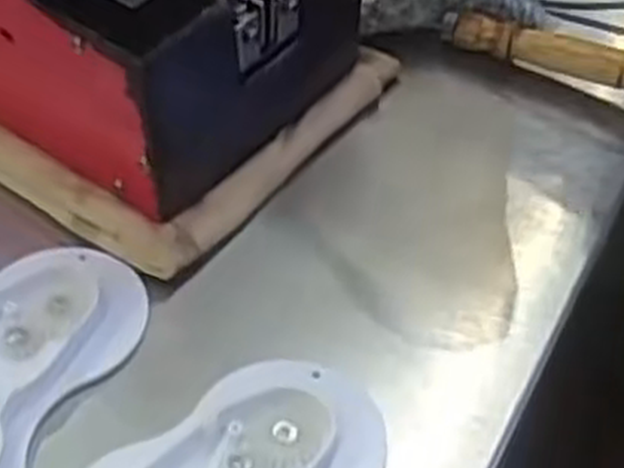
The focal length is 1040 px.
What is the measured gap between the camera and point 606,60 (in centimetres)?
44.2

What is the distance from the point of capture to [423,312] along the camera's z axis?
561 mm

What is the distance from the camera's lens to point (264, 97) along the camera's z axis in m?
0.405

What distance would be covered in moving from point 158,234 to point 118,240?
0.053ft

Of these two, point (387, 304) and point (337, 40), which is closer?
point (337, 40)

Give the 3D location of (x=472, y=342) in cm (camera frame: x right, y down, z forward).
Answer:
(8.5, 5.8, 55.9)

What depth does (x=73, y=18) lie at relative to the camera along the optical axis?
0.353 metres

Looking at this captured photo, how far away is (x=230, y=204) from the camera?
398 mm

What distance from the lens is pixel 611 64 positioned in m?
0.441

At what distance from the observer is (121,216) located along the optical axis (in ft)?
1.253

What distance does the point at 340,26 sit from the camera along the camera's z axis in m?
0.431

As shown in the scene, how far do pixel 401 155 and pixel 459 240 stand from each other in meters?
0.056

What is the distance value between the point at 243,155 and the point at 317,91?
4.8 cm

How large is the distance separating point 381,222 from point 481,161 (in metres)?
0.061

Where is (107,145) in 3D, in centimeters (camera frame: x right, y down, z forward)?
(-8.0, -3.5, 40.3)

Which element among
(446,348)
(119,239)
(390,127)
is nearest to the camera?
(119,239)

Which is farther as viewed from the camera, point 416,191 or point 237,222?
point 416,191

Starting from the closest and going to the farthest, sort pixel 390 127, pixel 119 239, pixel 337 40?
pixel 119 239
pixel 337 40
pixel 390 127

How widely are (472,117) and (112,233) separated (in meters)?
0.201

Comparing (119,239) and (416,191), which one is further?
(416,191)

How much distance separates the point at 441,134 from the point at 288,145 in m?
0.118

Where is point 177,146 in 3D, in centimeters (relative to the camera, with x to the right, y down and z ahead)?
(-4.8, -3.1, 37.0)

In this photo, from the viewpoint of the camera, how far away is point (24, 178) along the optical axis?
0.405 meters
